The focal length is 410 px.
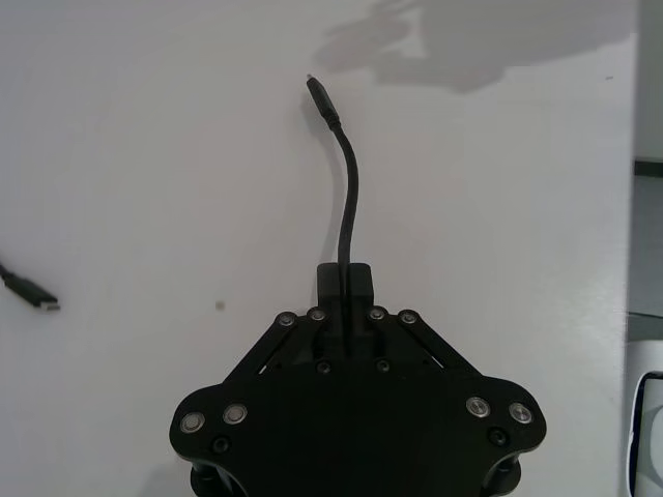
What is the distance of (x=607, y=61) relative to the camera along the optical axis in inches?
9.91

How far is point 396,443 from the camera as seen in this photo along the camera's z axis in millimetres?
98

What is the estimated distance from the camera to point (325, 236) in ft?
0.693

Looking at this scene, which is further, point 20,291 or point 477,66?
point 477,66

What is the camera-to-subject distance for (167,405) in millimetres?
170

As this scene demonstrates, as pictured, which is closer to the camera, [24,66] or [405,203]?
[405,203]

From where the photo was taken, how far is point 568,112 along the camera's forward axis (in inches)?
9.42

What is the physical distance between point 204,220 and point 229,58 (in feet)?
0.469

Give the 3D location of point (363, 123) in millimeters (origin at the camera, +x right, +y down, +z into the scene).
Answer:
(20, -77, 249)

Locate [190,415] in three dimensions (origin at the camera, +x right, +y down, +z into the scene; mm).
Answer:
(-36, 42, 104)

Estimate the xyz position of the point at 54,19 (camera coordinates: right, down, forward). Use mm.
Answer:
(-223, -187, 326)

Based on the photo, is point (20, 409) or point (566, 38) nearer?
point (20, 409)

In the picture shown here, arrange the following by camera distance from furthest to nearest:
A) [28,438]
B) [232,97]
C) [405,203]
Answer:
[232,97]
[405,203]
[28,438]

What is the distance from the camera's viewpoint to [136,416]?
168mm

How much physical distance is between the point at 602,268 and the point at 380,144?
13.3 cm

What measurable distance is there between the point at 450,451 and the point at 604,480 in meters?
0.108

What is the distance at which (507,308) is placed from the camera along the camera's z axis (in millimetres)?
189

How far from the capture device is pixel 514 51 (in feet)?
0.865

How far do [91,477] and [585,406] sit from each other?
0.201 metres

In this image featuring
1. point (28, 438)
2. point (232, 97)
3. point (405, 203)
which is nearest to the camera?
point (28, 438)

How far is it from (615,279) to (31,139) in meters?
0.351

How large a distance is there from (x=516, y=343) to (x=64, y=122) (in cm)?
30.2

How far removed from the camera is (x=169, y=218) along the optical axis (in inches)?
8.76
